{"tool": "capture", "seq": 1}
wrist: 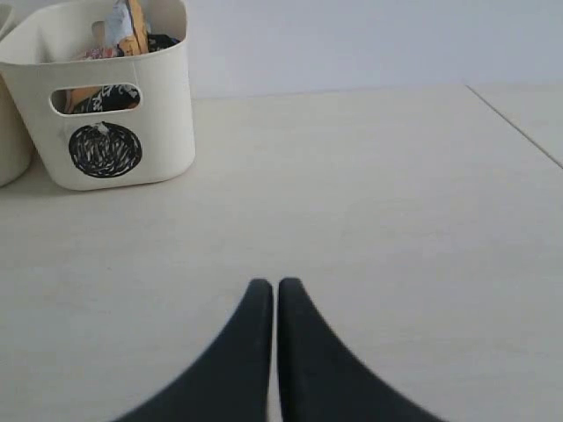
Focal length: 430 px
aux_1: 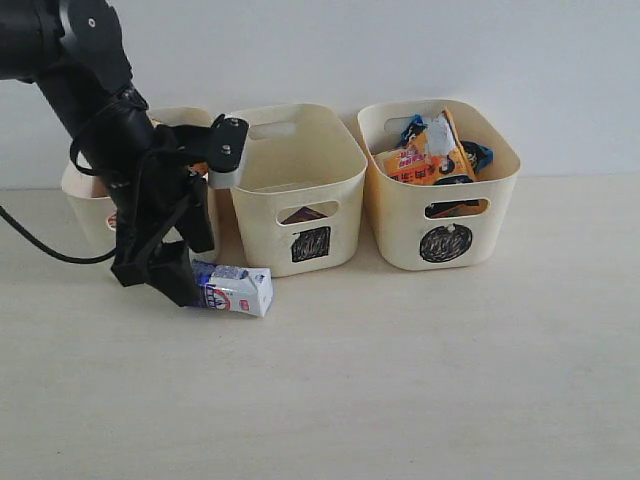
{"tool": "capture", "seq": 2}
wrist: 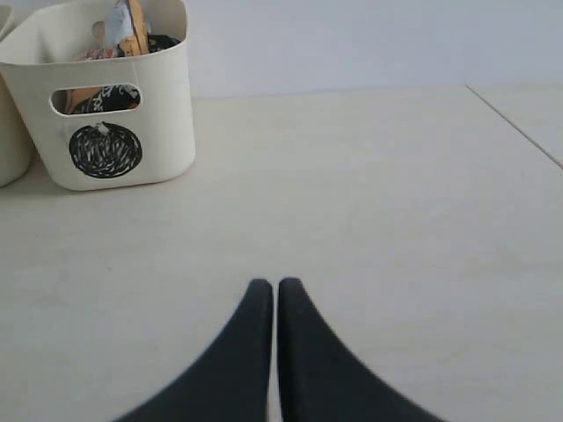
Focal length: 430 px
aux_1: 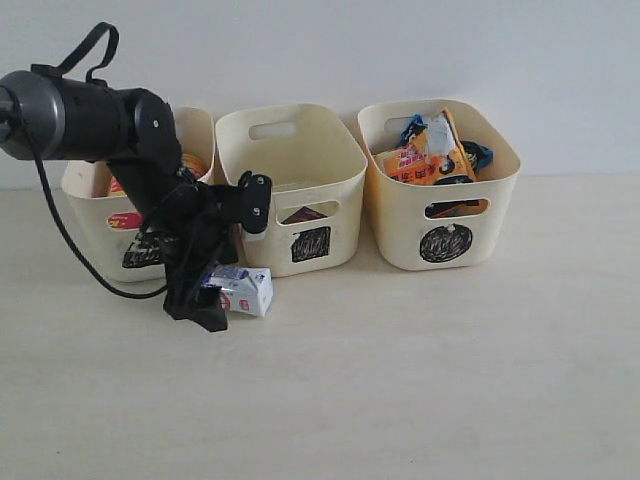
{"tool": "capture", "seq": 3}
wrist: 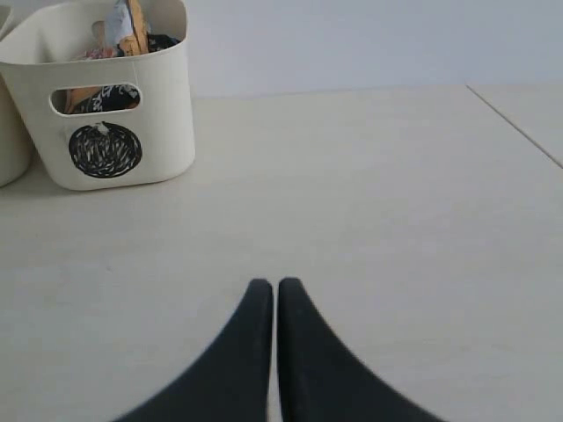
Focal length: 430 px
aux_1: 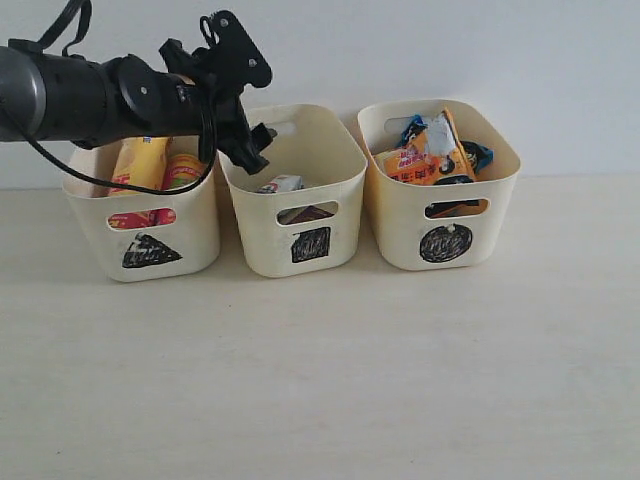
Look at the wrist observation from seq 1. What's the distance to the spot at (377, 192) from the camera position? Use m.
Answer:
0.456
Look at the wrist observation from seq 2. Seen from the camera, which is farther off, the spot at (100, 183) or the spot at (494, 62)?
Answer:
spot at (494, 62)
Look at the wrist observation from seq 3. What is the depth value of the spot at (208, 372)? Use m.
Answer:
0.072
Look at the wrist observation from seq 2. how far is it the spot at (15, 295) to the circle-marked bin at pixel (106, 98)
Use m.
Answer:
0.218
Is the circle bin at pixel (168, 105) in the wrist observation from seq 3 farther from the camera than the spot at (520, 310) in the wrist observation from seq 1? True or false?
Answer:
True
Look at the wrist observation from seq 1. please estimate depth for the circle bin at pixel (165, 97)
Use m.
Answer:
0.424
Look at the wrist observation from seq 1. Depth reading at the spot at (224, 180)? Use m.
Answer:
0.483
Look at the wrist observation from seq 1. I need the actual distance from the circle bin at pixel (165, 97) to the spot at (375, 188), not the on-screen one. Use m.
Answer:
0.234
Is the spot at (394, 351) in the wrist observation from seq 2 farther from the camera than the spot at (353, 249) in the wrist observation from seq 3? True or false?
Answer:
False
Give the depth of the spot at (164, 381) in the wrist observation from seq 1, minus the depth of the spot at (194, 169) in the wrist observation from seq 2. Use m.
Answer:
-0.218
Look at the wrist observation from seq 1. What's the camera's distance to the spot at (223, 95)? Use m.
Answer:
0.668
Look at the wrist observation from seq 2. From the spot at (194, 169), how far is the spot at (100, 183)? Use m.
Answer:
0.102
